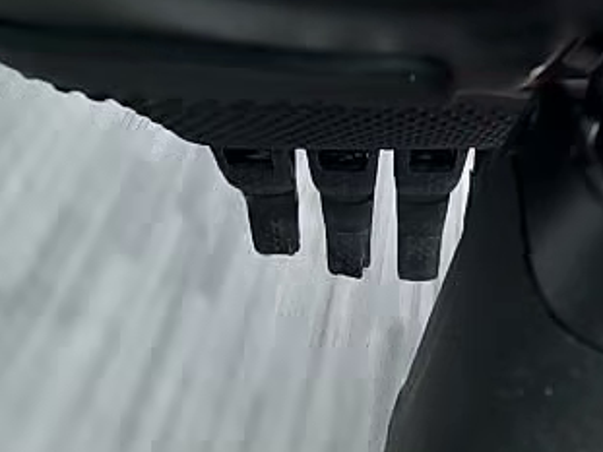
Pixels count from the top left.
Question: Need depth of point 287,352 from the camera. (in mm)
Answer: approximately 795 millimeters

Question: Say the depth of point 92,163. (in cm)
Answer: approximately 76.4 centimeters

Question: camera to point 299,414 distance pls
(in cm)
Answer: approximately 76.5 centimeters

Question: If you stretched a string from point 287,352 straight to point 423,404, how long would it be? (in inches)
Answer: approximately 29.2 inches

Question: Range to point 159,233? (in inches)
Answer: approximately 30.4 inches

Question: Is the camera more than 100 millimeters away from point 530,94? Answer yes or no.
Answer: no

